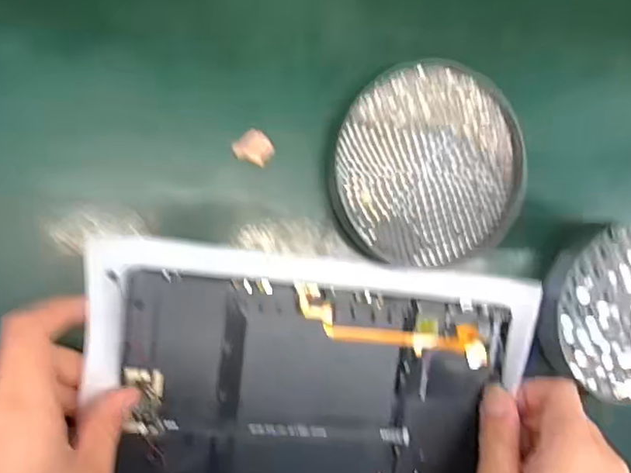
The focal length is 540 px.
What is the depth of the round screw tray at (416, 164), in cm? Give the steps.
Edge pixels: (427, 59), (427, 269)
Real span ≈ 12.5 cm
Span in the image = 269 − 59 = 210 px
Depth = focal length × real span ÷ span in the image = 540 × 12.5 ÷ 210 = 32.1 cm
